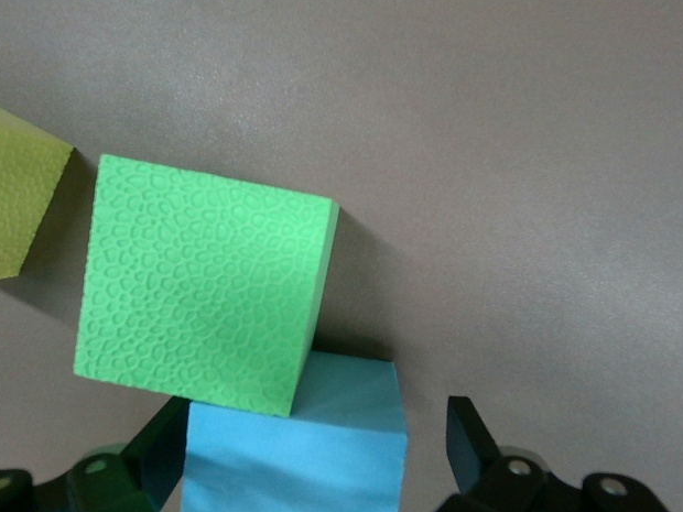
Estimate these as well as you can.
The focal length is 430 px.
range to the light blue block at (294, 445) - 115 millimeters
est. distance the surface at (33, 29) to the light blue block at (294, 445) - 185 millimeters
Euclidean distance the surface at (342, 24) to the surface at (651, 108) - 123 millimeters
lens-to-surface at (651, 108) distance - 162 millimeters
